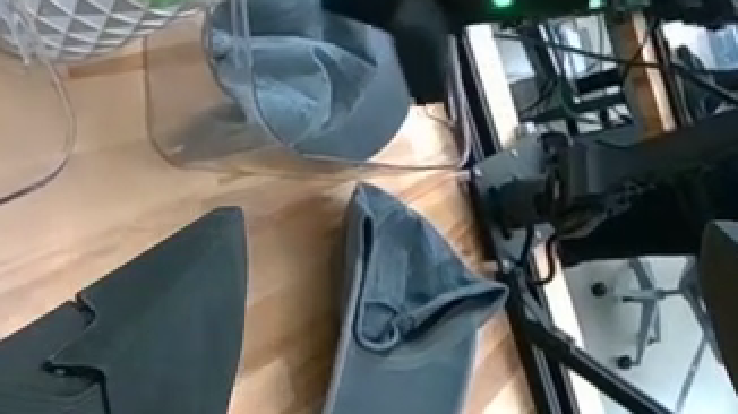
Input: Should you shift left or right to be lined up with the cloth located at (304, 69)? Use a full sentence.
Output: To reach the cloth located at (304, 69), the hand has to go left.
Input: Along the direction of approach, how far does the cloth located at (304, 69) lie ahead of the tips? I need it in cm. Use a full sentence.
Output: Along the tool axis, the cloth located at (304, 69) sits beyond the tool tip by 39 cm.
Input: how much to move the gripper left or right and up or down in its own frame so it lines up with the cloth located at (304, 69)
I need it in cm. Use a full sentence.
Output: The in-plane displacement from the gripper axis to the cloth located at (304, 69) amounts to 11 cm left and 8 cm down.
